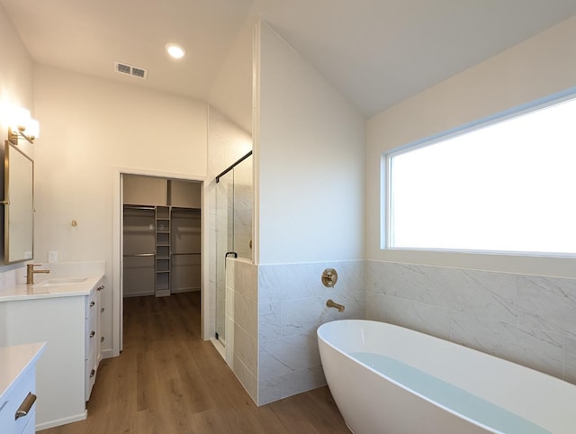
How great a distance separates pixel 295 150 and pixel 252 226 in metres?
0.74

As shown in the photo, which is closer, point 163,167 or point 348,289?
point 348,289

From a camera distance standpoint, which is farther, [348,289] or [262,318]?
[348,289]

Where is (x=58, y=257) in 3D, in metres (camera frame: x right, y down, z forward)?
(-2.35, 0.41, 2.84)

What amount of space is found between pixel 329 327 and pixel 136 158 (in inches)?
110

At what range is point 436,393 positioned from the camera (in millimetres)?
1756

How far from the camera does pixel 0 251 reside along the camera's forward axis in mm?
2096

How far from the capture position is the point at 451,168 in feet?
7.11

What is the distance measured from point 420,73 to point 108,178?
3225mm

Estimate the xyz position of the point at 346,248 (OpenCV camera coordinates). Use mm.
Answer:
(548, 302, 2623)

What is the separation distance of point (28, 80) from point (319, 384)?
12.8ft

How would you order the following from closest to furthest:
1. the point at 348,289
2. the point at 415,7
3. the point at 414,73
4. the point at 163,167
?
1. the point at 415,7
2. the point at 414,73
3. the point at 348,289
4. the point at 163,167

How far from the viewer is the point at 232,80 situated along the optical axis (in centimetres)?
289

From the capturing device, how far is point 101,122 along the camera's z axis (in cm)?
308

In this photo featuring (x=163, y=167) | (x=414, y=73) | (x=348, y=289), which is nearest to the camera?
(x=414, y=73)

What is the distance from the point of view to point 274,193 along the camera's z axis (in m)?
2.25

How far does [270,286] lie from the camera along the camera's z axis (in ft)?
7.18

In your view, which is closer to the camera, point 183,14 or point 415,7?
point 415,7

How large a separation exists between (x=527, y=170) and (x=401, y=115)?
104cm

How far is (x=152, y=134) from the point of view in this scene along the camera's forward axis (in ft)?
10.9

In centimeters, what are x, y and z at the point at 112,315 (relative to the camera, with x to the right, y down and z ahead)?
(-192, 108, 305)

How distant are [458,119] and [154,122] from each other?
316cm

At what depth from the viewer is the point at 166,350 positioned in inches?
125
